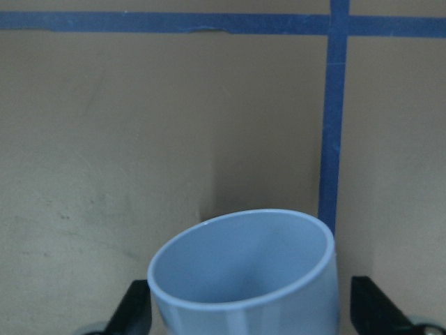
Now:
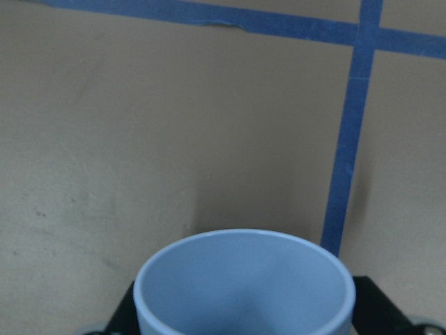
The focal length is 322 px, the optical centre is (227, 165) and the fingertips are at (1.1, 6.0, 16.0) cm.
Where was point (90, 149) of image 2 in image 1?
[102, 154]
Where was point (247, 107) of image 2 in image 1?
[238, 101]
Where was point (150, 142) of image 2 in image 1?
[155, 142]
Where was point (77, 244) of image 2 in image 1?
[100, 241]
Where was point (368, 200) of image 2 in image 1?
[357, 172]
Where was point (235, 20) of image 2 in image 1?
[218, 24]
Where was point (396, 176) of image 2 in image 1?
[379, 149]
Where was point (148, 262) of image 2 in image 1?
[159, 252]
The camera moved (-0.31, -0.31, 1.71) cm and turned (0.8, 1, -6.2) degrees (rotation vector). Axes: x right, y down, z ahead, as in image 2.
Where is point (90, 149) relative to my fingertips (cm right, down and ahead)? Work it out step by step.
Same point in image 1: (102, 154)
Lens distortion: small
With the camera's turn undone = (102, 154) rotated by (-0.8, -1, 6.2) degrees = (97, 145)
Parallax in x = 97 − 90 = 7 px, too small to triangulate
Depth by eye ≈ 15.6 cm
Right of the camera = (x − centre x) × depth / focal length = (90 − 227) × 15.6 / 322 = -6.6 cm
Down from the camera = (y − centre y) × depth / focal length = (149 − 165) × 15.6 / 322 = -0.8 cm
Offset = (right, down, depth) − fingertips = (-6.6, -0.8, 15.6) − (1.1, 6.0, 16.0) = (-7.7, -6.8, -0.4) cm
If I closed now, would that point be between the fingertips? no
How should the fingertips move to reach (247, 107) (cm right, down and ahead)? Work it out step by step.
Same point in image 1: (238, 101)
Lens distortion: small
With the camera's turn undone = (238, 101) rotated by (-0.8, -1, 6.2) degrees = (239, 107)
Parallax in x = 239 − 247 = -8 px, too small to triangulate
Depth by eye ≈ 15.2 cm
Right of the camera = (x − centre x) × depth / focal length = (247 − 227) × 15.2 / 322 = 0.9 cm
Down from the camera = (y − centre y) × depth / focal length = (107 − 165) × 15.2 / 322 = -2.7 cm
Offset = (right, down, depth) − fingertips = (0.9, -2.7, 15.2) − (1.1, 6.0, 16.0) = (-0.2, -8.7, -0.8) cm
If I closed now, would that point be between the fingertips? no
